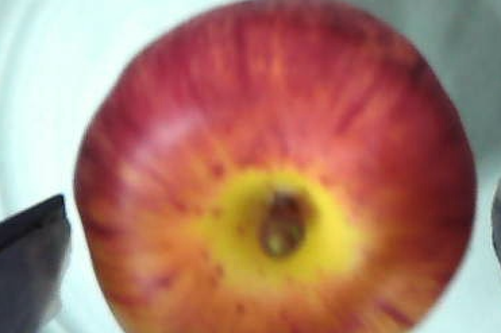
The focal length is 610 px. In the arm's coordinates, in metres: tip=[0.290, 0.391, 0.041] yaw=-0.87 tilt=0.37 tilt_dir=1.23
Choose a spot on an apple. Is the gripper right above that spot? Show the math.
Apple: pixel (273, 219)
Spot straight below the gripper: (287, 212)
Error right in the image ≈ 0.005 m (measured in the arm's xy plane; from this camera angle, the point appears left of the landing spot)
Error up in the image ≈ 0.009 m
Image right, in the arm's axes = (cos(yaw), sin(yaw)) = (cos(-0.87), sin(-0.87)) = (0.645, -0.764)
Image up, in the arm's axes = (-sin(yaw), cos(yaw)) = (0.764, 0.645)
Move = error right · image right + error up · image up = 0.005 · (0.645, -0.764) + 0.009 · (0.764, 0.645) = (0.010, 0.002) m
Goal = tip + move = (0.290, 0.391) + (0.010, 0.002) = (0.300, 0.393) m
Length of the move = √(0.010² + 0.002²) = 0.010 m
Lined up (within 0.02 m)? 0.010 < 0.02, so yes
